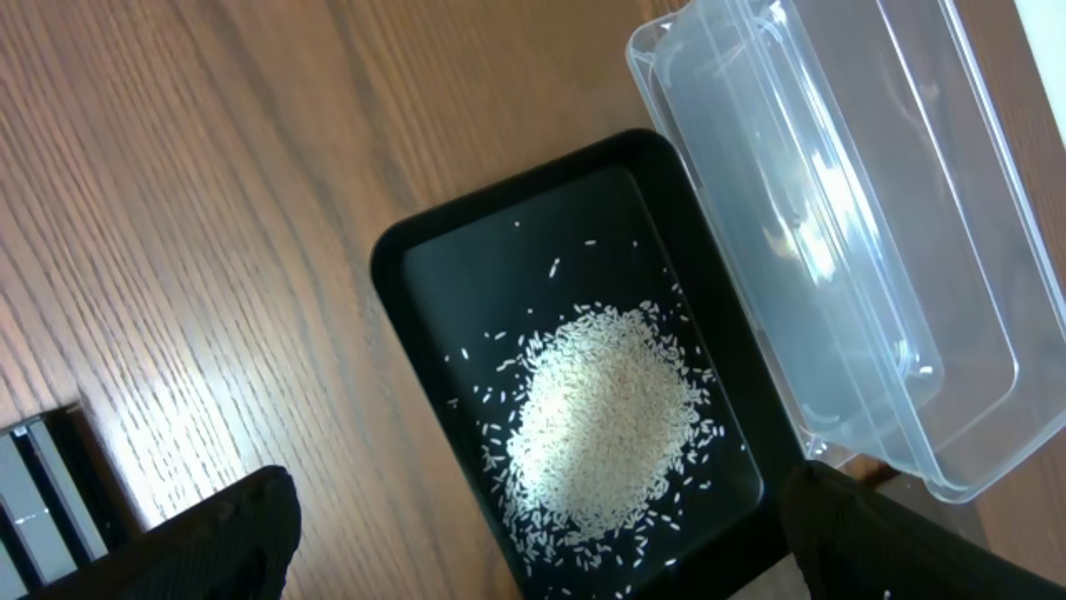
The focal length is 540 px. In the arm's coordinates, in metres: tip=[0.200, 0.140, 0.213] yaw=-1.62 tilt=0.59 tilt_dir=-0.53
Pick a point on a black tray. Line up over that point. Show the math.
Black tray: pixel (460, 264)
Spot straight below the gripper: (422, 383)
Gap right in the image ≈ 0.021 m
Gap up in the image ≈ 0.067 m
Image right, in the arm's axes = (cos(yaw), sin(yaw)) = (cos(-1.62), sin(-1.62)) = (-0.049, -0.999)
Image up, in the arm's axes = (-sin(yaw), cos(yaw)) = (0.999, -0.049)
Move = gap right × image right + gap up × image up = 0.021 × (-0.049, -0.999) + 0.067 × (0.999, -0.049) = (0.066, -0.024) m
Target = tip + move = (0.200, 0.140) + (0.066, -0.024) = (0.266, 0.116) m
Distance to move = √(0.066² + (-0.024)²) = 0.070 m
Lined up before moving (within 0.02 m)? 0.070 ≥ 0.02, so no
